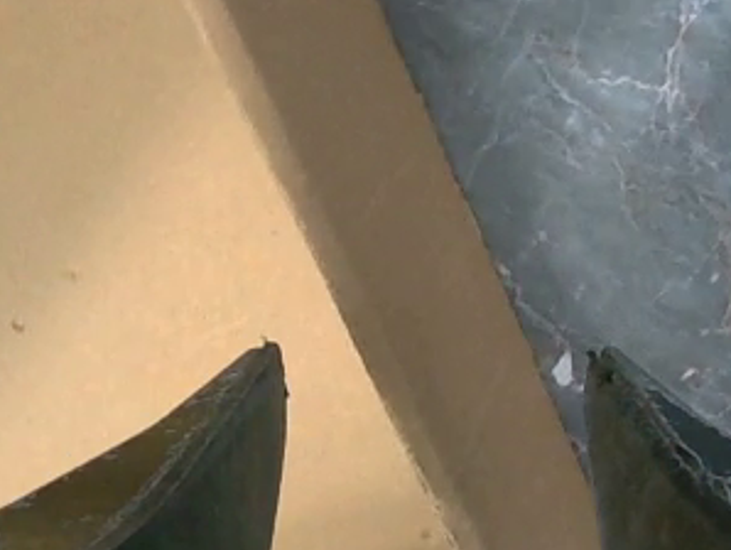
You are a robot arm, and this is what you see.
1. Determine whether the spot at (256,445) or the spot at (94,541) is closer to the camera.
The spot at (94,541)
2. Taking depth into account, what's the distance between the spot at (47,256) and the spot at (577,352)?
12.9 centimetres
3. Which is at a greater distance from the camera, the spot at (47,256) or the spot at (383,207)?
The spot at (47,256)
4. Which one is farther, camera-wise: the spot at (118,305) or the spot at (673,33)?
The spot at (118,305)
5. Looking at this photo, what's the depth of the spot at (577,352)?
20.7 centimetres
